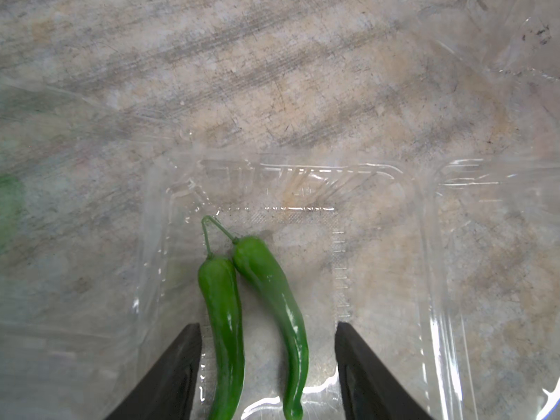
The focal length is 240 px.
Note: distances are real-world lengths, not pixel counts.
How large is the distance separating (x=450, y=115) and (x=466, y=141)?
0.95 inches

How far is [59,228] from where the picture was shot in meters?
0.135

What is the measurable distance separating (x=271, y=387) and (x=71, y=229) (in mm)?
151

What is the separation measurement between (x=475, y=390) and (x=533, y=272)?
9.8 cm

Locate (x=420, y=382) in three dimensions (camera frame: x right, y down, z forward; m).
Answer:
(0.094, 0.108, 0.164)

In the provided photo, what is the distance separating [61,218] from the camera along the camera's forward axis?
136 mm

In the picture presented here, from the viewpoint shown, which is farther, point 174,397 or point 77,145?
point 77,145

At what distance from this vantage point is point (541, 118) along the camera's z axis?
8.79 inches

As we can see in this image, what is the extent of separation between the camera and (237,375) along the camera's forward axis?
123 mm

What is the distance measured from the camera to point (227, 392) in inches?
4.74

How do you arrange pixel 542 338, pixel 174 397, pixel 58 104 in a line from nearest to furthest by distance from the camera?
pixel 174 397
pixel 58 104
pixel 542 338

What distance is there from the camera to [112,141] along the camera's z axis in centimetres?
14.8

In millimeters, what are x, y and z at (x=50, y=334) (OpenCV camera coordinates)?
(-128, 65, 127)

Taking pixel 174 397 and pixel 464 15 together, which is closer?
pixel 174 397

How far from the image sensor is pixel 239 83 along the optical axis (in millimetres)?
171

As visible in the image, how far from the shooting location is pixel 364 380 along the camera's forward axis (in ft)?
0.235

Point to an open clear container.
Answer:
(300,182)

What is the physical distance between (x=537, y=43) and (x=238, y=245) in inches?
13.51
